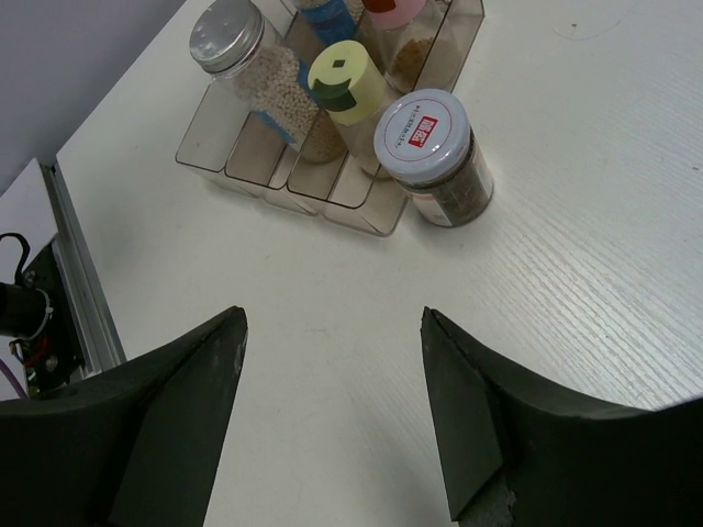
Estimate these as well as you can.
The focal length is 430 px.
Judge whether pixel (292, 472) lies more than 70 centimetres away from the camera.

no

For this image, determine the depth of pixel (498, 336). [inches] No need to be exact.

It's 12 inches away.

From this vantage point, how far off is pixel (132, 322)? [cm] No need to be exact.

49 centimetres.

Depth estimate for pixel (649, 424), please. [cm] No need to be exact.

The camera is 4 centimetres from pixel (649, 424).

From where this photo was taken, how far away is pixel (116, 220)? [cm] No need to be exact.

Estimated at 55 centimetres.

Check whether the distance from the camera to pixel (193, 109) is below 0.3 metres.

no

